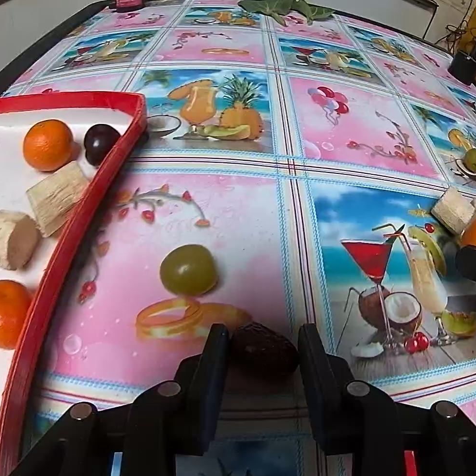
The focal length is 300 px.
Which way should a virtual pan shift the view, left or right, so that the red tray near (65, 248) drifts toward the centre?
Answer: Left
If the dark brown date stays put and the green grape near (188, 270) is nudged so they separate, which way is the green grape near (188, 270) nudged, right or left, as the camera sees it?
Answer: Left
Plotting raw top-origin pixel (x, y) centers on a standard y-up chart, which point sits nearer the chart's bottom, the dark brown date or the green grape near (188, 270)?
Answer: The green grape
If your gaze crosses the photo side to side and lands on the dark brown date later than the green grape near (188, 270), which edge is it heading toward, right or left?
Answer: Right
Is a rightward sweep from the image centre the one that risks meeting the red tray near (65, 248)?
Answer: No
